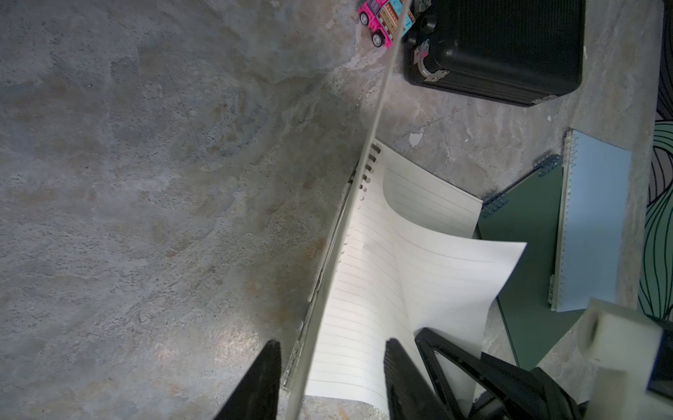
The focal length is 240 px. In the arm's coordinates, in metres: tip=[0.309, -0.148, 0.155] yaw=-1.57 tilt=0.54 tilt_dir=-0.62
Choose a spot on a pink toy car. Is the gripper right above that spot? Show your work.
Pink toy car: pixel (384, 18)
Going straight down, the gripper lands at: (283, 263)
Error right in the image ≈ 0.093 m
Error up in the image ≈ 0.221 m
Image right, in the arm's axes = (cos(yaw), sin(yaw)) = (cos(-1.57), sin(-1.57)) = (0.001, -1.000)
Image up, in the arm's axes = (-sin(yaw), cos(yaw)) = (1.000, 0.001)
Move = error right × image right + error up × image up = 0.093 × (0.001, -1.000) + 0.221 × (1.000, 0.001) = (0.221, -0.093) m
Target = tip + move = (0.309, -0.148) + (0.221, -0.093) = (0.530, -0.241) m
Length of the move = √(0.221² + (-0.093)²) = 0.240 m
Lined up (within 0.02 m)? 0.240 ≥ 0.02, so no
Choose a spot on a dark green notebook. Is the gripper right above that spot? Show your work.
Dark green notebook: pixel (522, 219)
Going straight down, the gripper lands at: (283, 263)
Error right in the image ≈ 0.340 m
Error up in the image ≈ 0.034 m
Image right, in the arm's axes = (cos(yaw), sin(yaw)) = (cos(-1.57), sin(-1.57)) = (0.001, -1.000)
Image up, in the arm's axes = (-sin(yaw), cos(yaw)) = (1.000, 0.001)
Move = error right × image right + error up × image up = 0.340 × (0.001, -1.000) + 0.034 × (1.000, 0.001) = (0.034, -0.340) m
Target = tip + move = (0.309, -0.148) + (0.034, -0.340) = (0.343, -0.488) m
Length of the move = √(0.034² + (-0.340)²) = 0.342 m
Lined up (within 0.02 m)? 0.342 ≥ 0.02, so no
